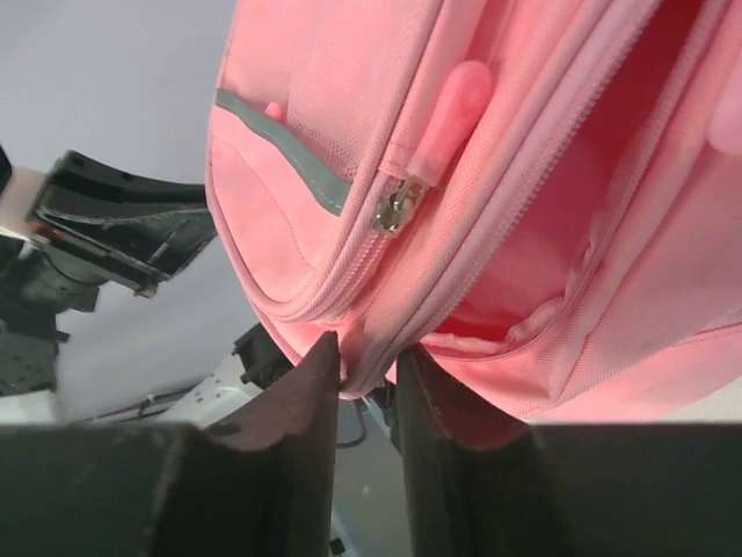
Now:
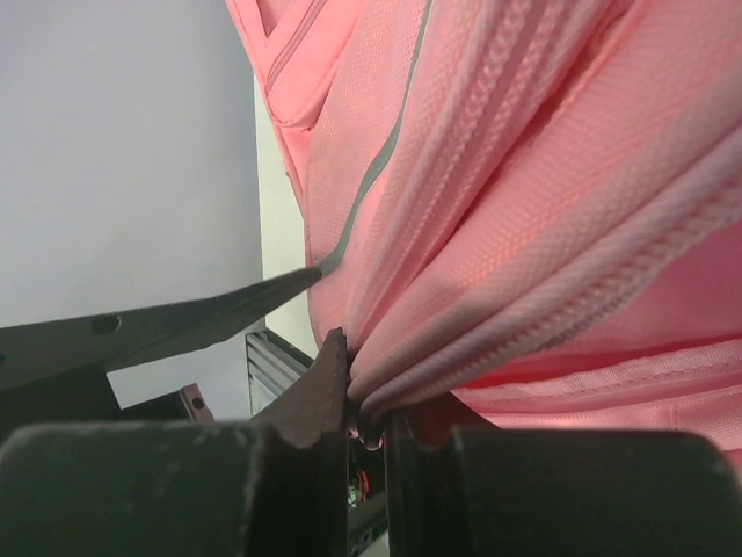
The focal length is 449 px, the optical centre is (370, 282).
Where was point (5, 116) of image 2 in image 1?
[77, 30]
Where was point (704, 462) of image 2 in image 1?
on the gripper
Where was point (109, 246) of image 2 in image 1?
[167, 153]
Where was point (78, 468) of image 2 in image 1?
on the gripper
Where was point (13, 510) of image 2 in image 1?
on the gripper
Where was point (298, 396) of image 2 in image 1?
on the gripper
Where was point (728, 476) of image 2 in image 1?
on the gripper
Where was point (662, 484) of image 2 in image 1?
on the gripper
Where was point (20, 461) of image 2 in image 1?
on the gripper
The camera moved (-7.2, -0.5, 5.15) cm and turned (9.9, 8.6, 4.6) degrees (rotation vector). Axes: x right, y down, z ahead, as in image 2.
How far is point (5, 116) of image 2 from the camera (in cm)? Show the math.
Same point in image 1: (77, 30)
Lens distortion: small
Without the rotation = (77, 30) rotated by (-9.9, -8.6, -4.6) degrees = (-19, 128)
Shift in x = -19 - 5 = -24 px
Pixels from centre = -19 - 370 = -389 px
Depth = (focal length × move right - pixels from centre × move ahead) / shift = (449 × (-7.2) - (-389) × 5.15) / (-24) = (-3232.8 - (-2003.35)) / (-24) = -1229.45 / (-24) = 51.2 cm
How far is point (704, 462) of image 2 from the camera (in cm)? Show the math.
Same point in image 1: it moves with the camera, so can't triangulate
Estimated depth ≈ 3.0 cm
